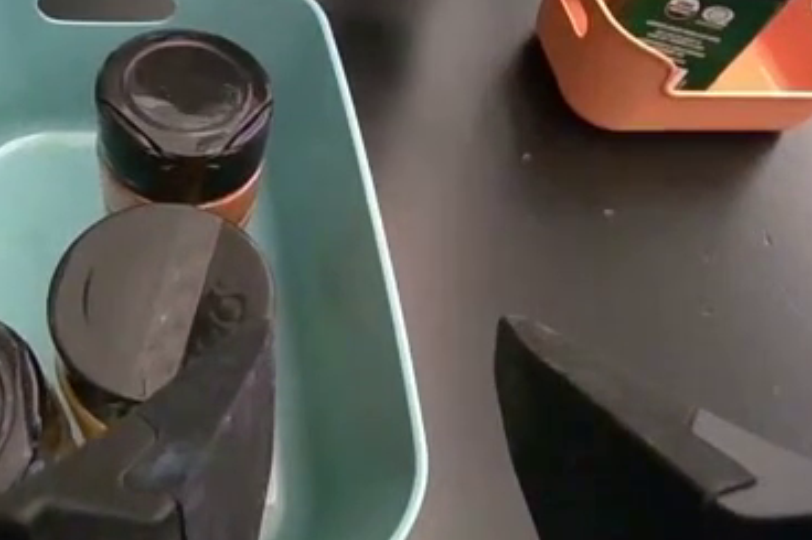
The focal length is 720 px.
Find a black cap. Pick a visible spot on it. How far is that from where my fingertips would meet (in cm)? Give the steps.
Where the fingertips would meet: at (379, 359), depth ≈ 10.9 cm
Black cap: at (182, 82), depth ≈ 17.6 cm
Forward = object depth - fingertip depth = 17.6 - 10.9 = 6.7 cm
Right of the fingertips ≈ -4.2 cm
Down from the fingertips ≈ -5.6 cm
Distance = sqrt(forward^2 + right^2 + down^2) = sqrt(6.7^2 + (-4.2)^2 + (-5.6)^2) = 9.7 cm
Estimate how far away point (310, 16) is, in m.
0.246
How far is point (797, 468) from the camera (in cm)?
6.3
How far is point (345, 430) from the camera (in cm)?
21.5
